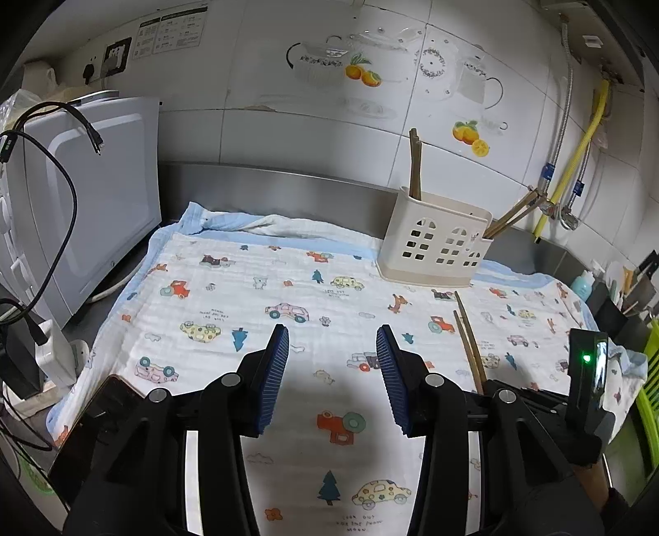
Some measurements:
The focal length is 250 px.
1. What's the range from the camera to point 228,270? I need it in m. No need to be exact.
roughly 0.35 metres
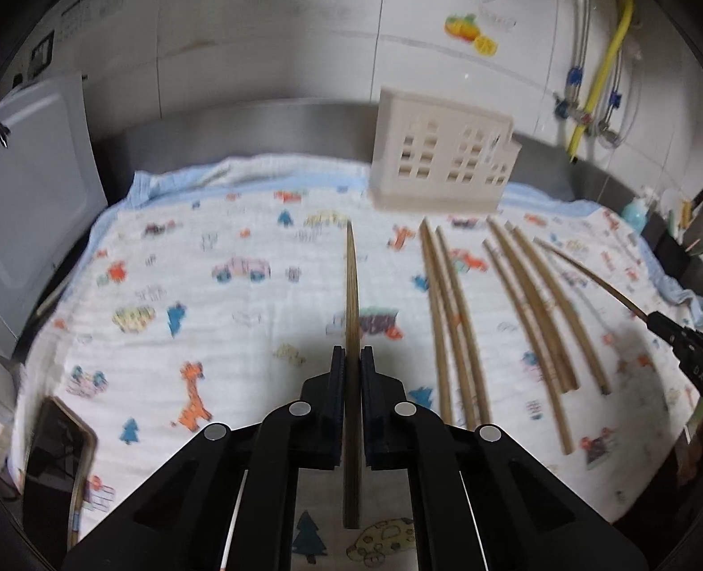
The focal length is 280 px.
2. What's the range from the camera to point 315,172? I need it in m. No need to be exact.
roughly 0.36 metres
